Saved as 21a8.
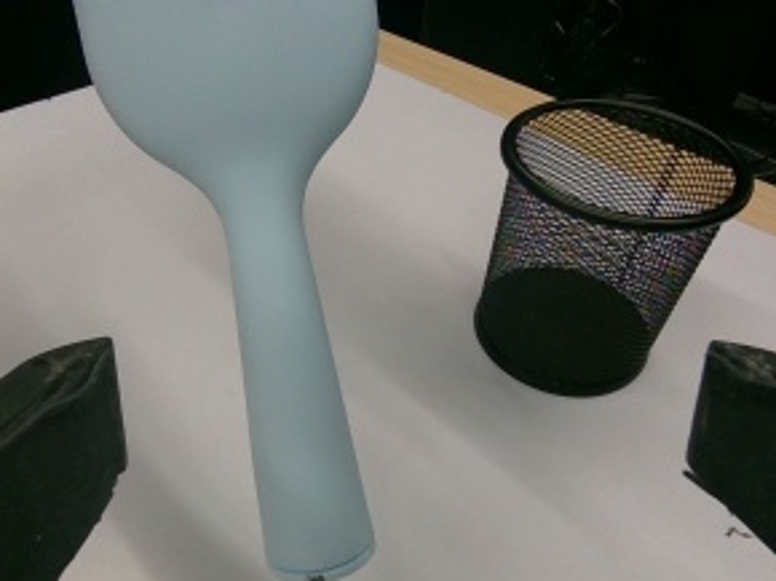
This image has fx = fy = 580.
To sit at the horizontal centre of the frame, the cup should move left.
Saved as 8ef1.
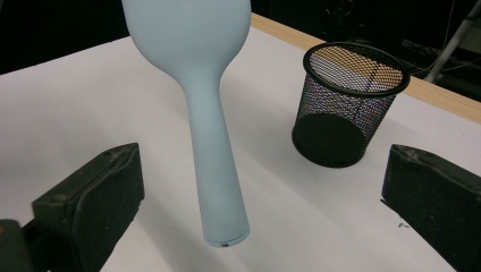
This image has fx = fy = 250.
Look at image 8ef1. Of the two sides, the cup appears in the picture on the right.
